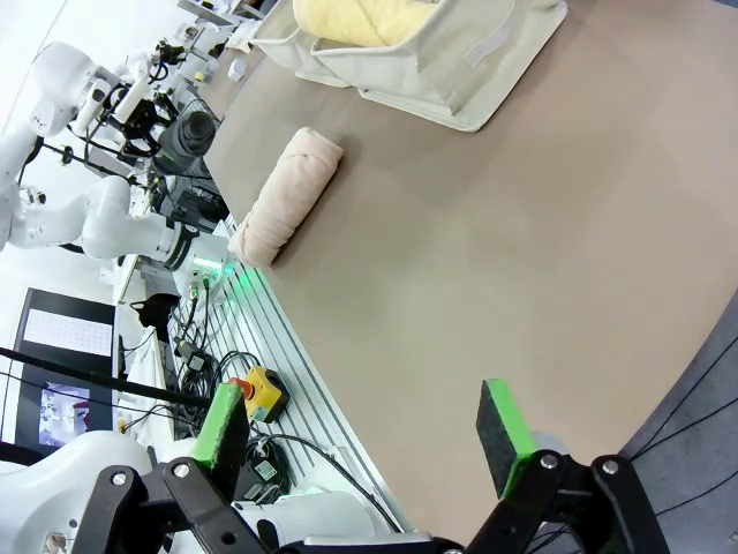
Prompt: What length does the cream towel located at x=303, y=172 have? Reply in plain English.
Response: It's about 0.212 m long.

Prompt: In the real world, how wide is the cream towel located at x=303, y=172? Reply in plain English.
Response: 0.075 m, roughly.

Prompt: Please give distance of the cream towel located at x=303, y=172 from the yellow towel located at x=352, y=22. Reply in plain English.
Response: Looks like 0.211 m.

